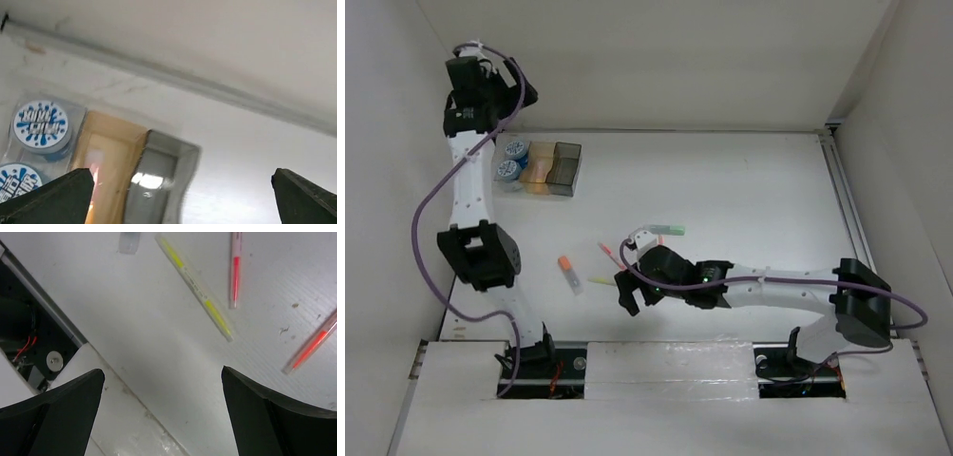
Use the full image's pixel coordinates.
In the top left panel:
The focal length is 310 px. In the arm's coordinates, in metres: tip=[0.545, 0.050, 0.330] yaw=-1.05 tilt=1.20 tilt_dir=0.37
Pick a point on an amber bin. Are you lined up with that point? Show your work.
Amber bin: pixel (106, 207)
Where the gripper would land if it went straight down: (110, 211)
Error right in the image ≈ -0.006 m
Error up in the image ≈ 0.004 m
Image right, in the arm's axes = (cos(yaw), sin(yaw)) = (cos(-1.05), sin(-1.05)) = (0.498, -0.867)
Image up, in the arm's axes = (-sin(yaw), cos(yaw)) = (0.867, 0.498)
Move = error right × image right + error up × image up = -0.006 × (0.498, -0.867) + 0.004 × (0.867, 0.498) = (0.000, 0.007) m
Goal = tip + move = (0.545, 0.050) + (0.000, 0.007) = (0.545, 0.057) m
Length of the move = √(0.000² + 0.007²) = 0.007 m
Lined up (within 0.02 m)? 0.007 < 0.02, so yes
